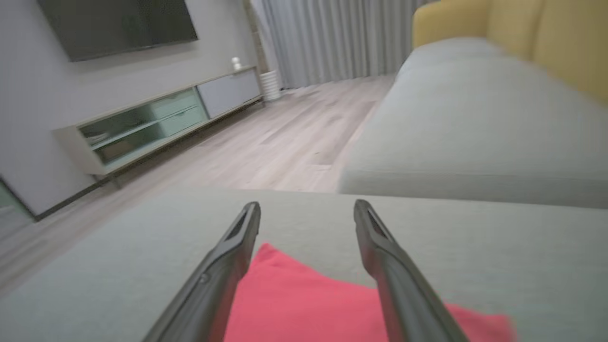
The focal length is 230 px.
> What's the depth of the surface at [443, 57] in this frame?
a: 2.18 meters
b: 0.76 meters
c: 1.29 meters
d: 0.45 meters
c
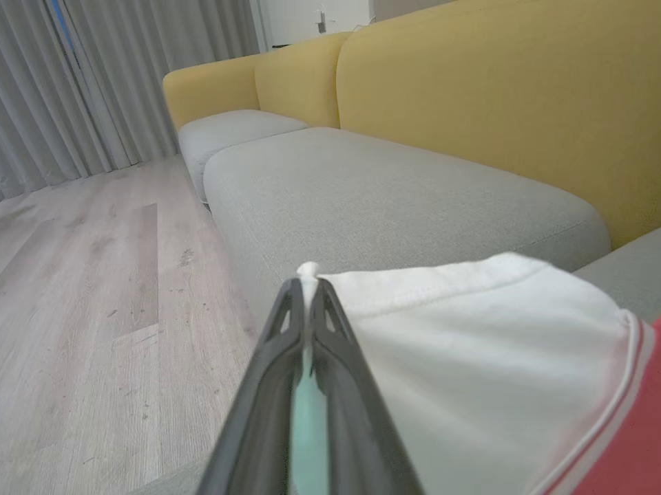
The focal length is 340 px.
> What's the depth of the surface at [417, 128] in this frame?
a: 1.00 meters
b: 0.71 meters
a
